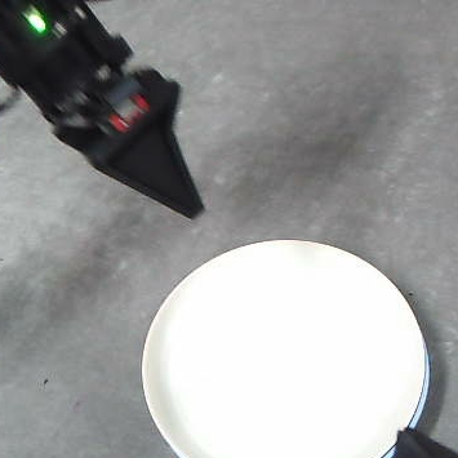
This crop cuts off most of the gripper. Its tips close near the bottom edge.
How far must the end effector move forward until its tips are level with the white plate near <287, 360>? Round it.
0.30 metres

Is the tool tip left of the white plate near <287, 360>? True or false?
true

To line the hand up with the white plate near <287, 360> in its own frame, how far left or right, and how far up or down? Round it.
0.08 metres right, then 0.13 metres down

